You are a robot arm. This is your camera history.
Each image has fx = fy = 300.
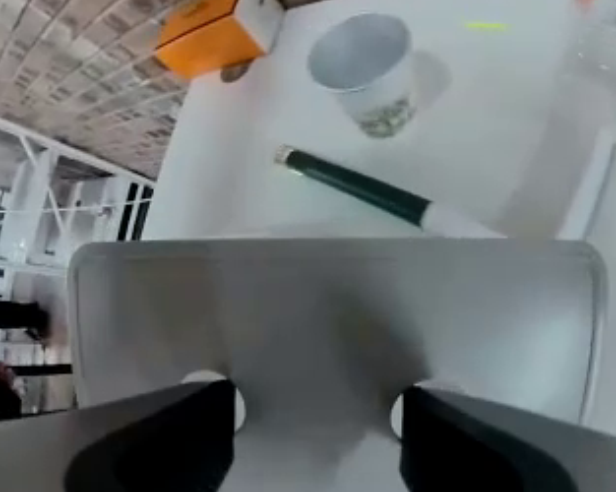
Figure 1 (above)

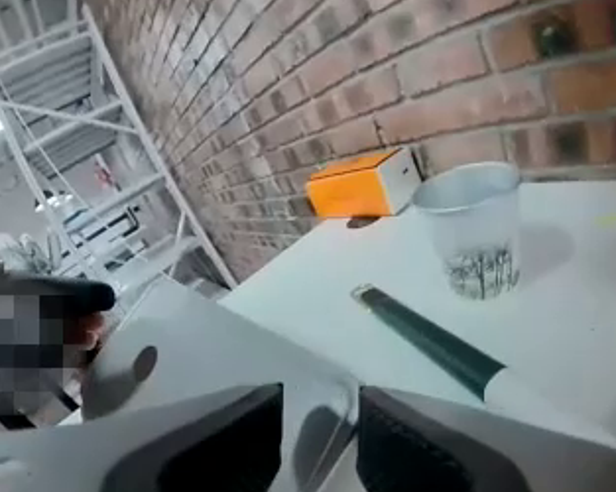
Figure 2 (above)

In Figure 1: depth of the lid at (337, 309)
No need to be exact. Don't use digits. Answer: Ten centimetres
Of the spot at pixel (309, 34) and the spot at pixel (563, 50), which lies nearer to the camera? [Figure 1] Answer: The spot at pixel (563, 50)
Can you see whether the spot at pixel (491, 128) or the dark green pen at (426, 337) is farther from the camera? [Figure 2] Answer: The spot at pixel (491, 128)
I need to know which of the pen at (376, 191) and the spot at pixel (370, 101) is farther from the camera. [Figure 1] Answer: The pen at (376, 191)
